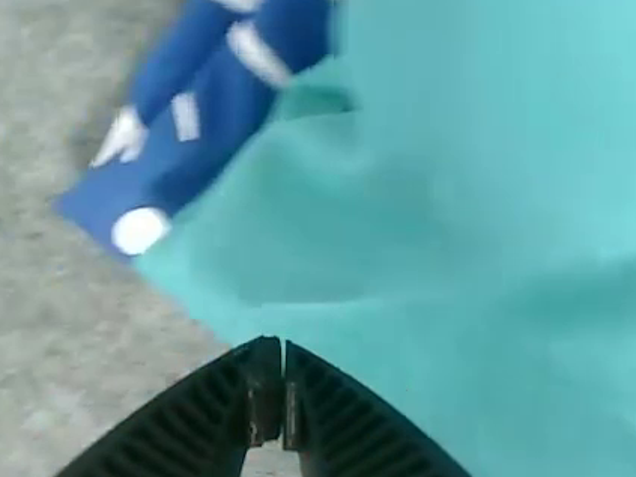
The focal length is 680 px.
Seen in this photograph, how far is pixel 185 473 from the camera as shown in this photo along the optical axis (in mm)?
96

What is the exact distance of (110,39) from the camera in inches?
6.02

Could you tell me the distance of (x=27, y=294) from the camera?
17.7cm

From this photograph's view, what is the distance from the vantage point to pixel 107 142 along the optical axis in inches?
6.32

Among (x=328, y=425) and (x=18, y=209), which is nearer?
(x=328, y=425)

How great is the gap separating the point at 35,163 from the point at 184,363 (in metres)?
0.06

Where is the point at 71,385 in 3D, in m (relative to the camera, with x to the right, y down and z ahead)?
(-0.068, 0.041, 0.187)

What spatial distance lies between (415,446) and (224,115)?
0.08m

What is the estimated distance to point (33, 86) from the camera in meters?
0.16

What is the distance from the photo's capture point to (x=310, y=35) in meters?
0.14

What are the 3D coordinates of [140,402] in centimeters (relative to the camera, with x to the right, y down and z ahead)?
(-4.9, 4.5, 18.8)

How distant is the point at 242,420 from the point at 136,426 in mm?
19

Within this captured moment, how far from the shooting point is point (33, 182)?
16.6 centimetres

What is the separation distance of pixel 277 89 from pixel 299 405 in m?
0.07

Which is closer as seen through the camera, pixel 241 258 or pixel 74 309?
pixel 241 258

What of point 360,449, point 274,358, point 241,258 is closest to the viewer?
point 360,449

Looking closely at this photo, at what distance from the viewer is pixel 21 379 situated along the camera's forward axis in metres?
0.19

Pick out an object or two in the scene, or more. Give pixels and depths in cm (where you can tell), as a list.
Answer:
- blue shirt (265, 20): 13.6 cm
- teal shirt (551, 185)
